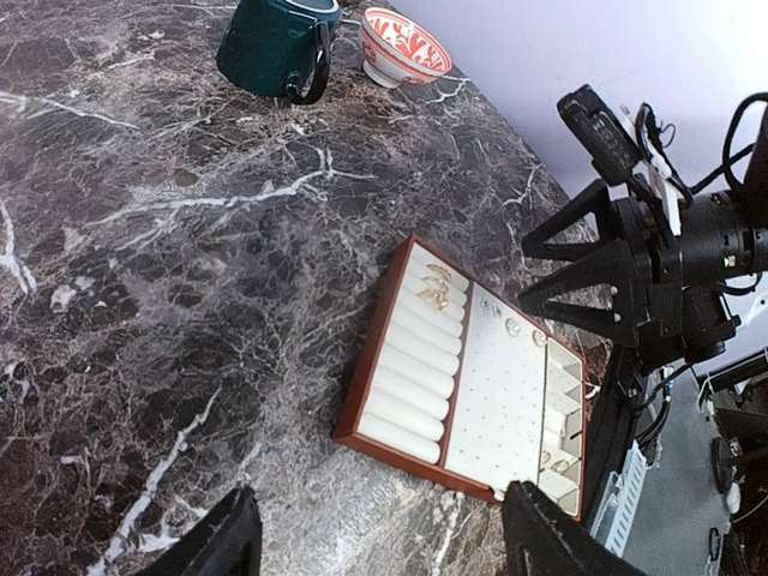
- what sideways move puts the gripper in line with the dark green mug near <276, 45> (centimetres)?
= left by 7.9
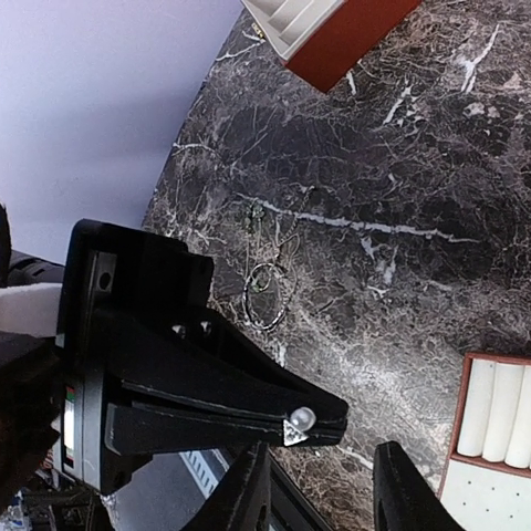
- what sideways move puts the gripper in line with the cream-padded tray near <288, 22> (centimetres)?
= left by 3.9
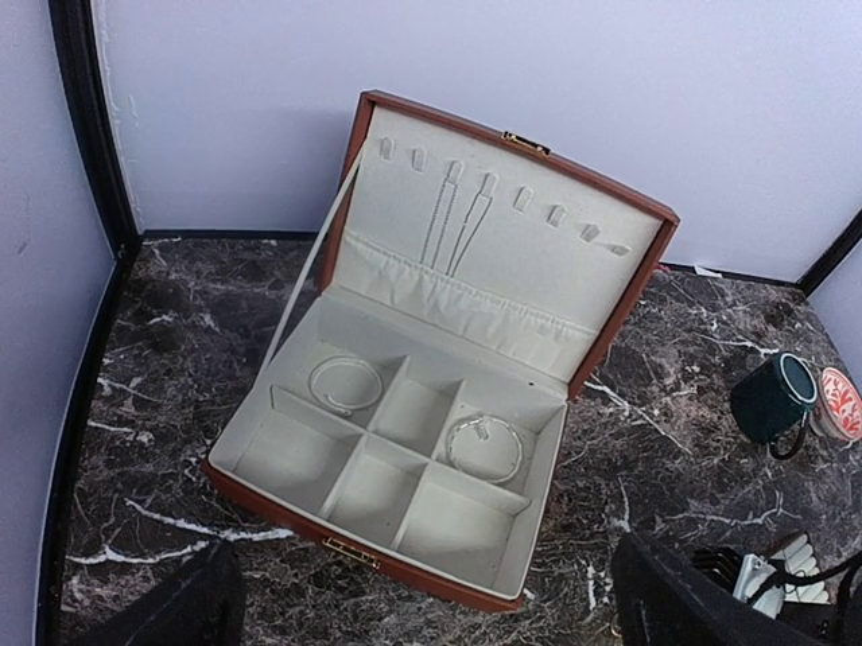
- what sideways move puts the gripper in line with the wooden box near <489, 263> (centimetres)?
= right by 4.8
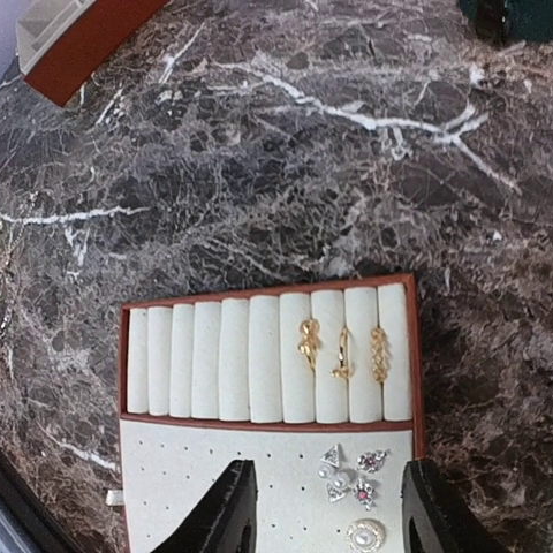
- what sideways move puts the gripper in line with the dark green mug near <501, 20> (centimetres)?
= right by 8.6
